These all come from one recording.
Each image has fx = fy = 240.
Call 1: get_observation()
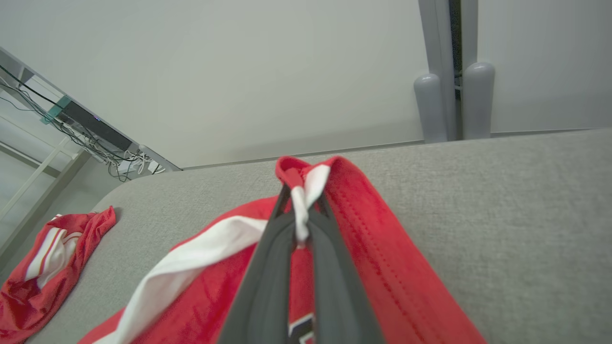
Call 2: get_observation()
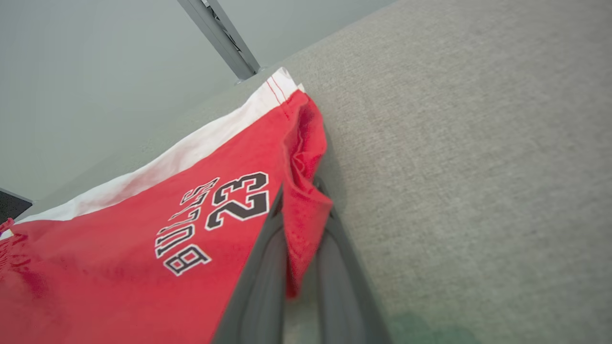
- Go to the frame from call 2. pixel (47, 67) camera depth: 48.2 cm
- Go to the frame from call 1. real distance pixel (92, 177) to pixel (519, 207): 250.0 cm
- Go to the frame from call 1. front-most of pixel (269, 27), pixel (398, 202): pixel (398, 202)
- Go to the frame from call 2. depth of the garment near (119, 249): 13.3 cm
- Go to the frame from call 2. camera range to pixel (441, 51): 15.7 cm
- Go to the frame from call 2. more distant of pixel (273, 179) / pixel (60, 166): pixel (60, 166)
